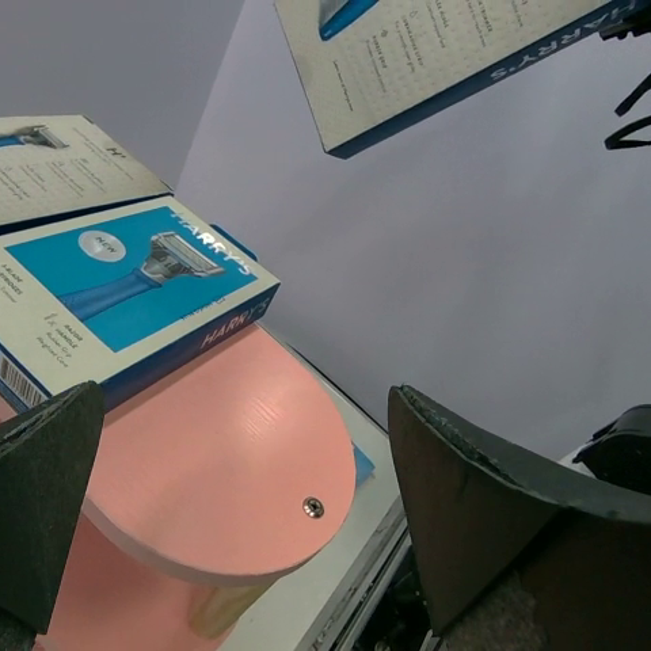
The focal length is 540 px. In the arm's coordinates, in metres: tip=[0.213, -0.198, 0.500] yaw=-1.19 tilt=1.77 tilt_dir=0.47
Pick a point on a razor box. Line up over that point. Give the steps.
Razor box: at (109, 297)
Where the gripper would land: (153, 549)
Offset right in the image ≈ -0.050 m
Offset up in the image ≈ 0.134 m
Image right, in the arm's axes = (cos(yaw), sin(yaw)) = (cos(-1.19), sin(-1.19)) = (0.372, -0.928)
Image up, in the arm's axes = (-sin(yaw), cos(yaw)) = (0.928, 0.372)
Move = offset right · image right + offset up · image up = -0.050 · (0.372, -0.928) + 0.134 · (0.928, 0.372) = (0.106, 0.096) m
Target = tip + move = (0.213, -0.198) + (0.106, 0.096) = (0.319, -0.102) m
Length of the move = √(0.106² + 0.096²) = 0.143 m
Lined up before the move (within 0.02 m)? 0.143 ≥ 0.02, so no
